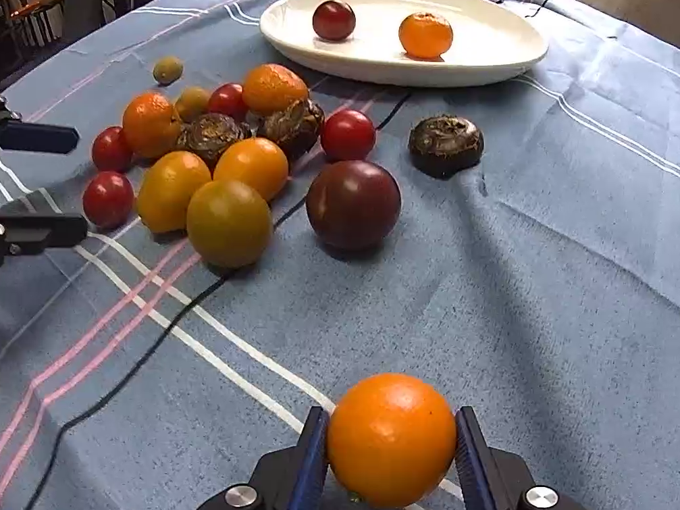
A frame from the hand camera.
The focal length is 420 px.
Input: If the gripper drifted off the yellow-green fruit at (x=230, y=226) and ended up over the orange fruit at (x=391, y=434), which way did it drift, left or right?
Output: Right
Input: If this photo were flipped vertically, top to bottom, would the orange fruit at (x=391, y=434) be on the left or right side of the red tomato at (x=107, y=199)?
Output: Right
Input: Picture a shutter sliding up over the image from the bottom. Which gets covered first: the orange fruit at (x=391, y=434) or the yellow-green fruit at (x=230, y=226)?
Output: The orange fruit
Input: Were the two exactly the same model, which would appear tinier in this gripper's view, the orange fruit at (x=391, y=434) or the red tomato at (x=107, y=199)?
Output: The red tomato
